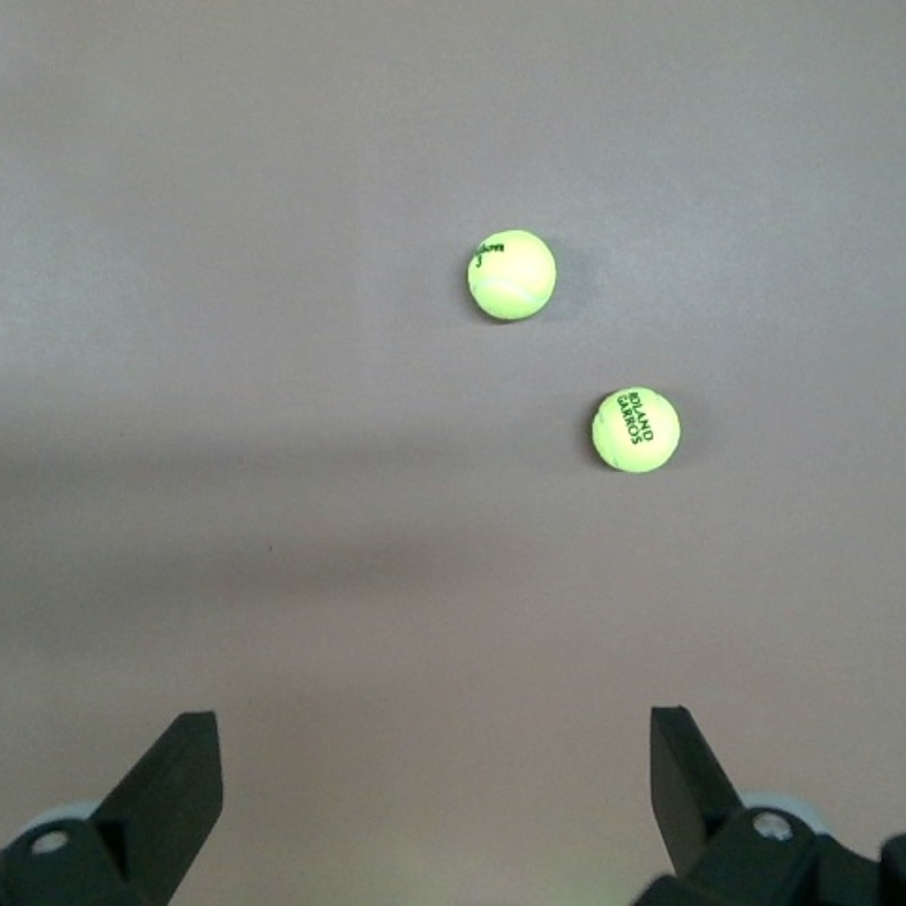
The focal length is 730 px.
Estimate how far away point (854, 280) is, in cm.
59.4
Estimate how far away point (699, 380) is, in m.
0.61
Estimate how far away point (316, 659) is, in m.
0.65
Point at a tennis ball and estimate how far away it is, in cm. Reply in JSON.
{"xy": [510, 272], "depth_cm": 54.1}
